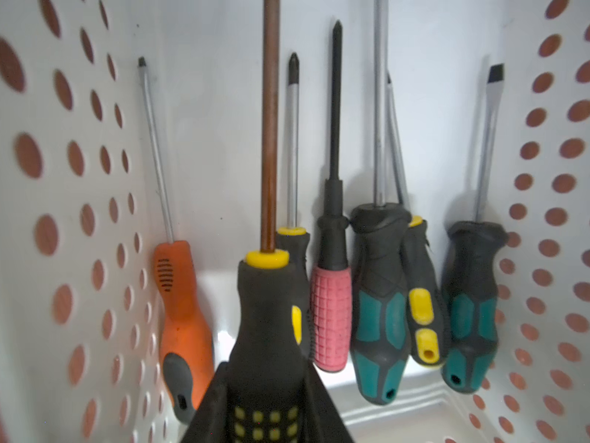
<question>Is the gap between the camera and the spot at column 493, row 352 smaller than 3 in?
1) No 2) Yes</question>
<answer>1</answer>
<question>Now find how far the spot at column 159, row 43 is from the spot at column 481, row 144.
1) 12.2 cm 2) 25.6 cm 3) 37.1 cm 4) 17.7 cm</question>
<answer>4</answer>
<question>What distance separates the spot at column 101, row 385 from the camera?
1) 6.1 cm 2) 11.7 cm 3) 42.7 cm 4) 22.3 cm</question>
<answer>1</answer>
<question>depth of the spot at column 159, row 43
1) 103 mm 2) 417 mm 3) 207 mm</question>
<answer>1</answer>
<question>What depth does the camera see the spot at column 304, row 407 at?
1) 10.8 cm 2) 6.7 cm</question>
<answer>2</answer>
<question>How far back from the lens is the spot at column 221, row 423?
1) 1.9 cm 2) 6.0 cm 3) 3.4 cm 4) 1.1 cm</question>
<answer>2</answer>
